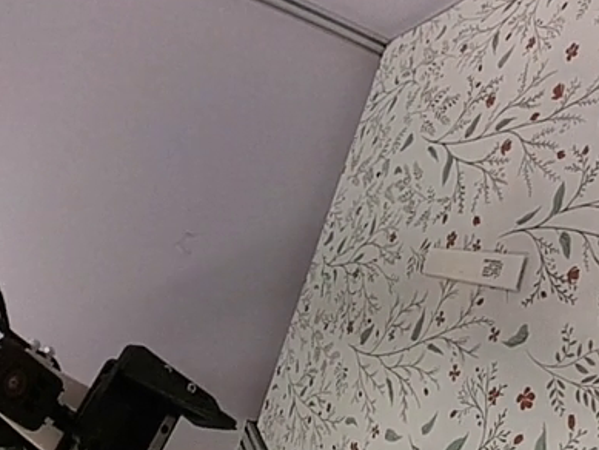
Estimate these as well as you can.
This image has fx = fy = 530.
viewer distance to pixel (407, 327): 20.5 inches
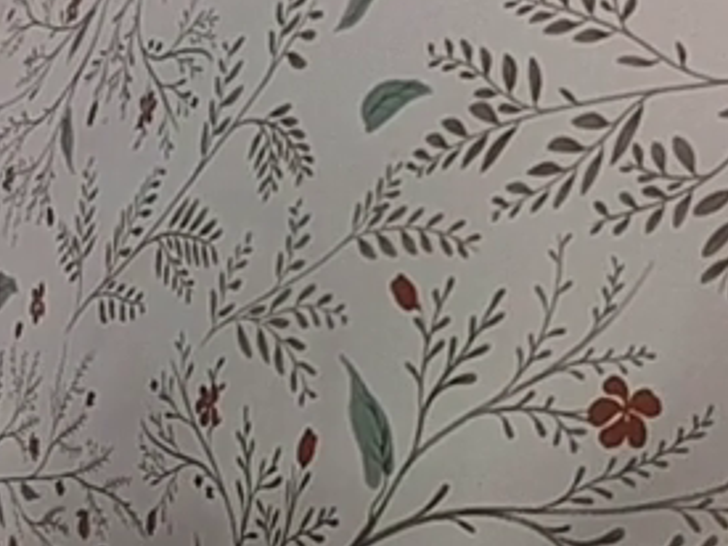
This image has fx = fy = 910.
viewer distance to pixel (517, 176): 7.4 inches
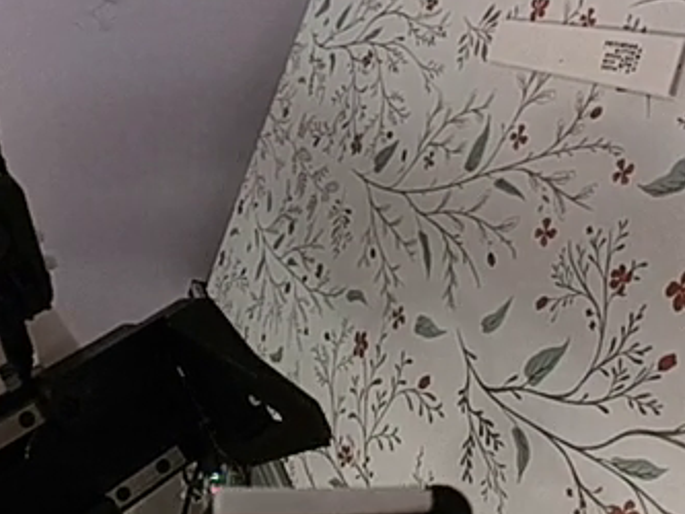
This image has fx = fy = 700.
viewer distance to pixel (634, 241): 11.5 inches
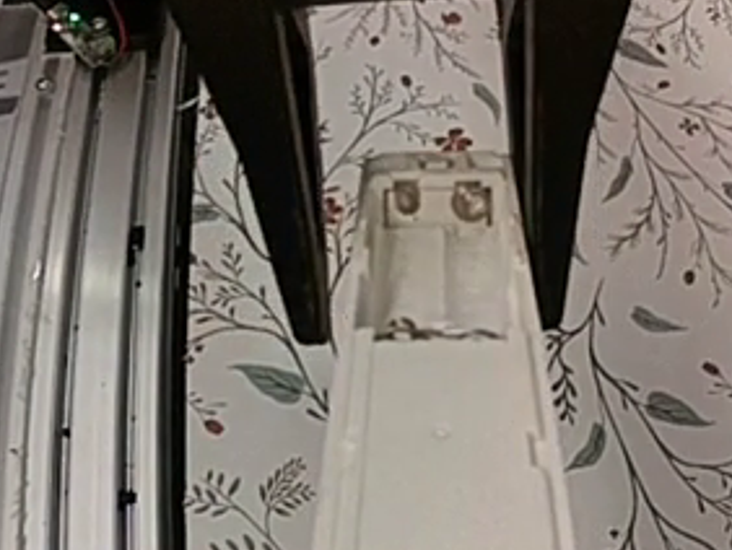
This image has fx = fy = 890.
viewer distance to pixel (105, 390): 14.7 inches
